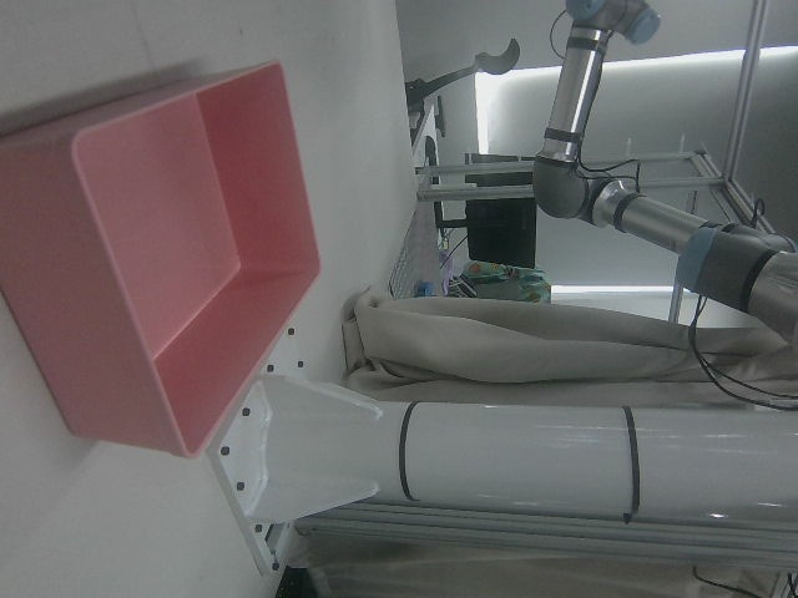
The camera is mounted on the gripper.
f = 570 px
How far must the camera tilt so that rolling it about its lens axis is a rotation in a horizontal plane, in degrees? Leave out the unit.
78
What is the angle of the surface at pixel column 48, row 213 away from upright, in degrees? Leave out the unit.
5
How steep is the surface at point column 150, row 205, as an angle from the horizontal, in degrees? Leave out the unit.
1
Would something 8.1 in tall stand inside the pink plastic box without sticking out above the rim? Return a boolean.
false
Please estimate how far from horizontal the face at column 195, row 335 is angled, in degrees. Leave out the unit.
88
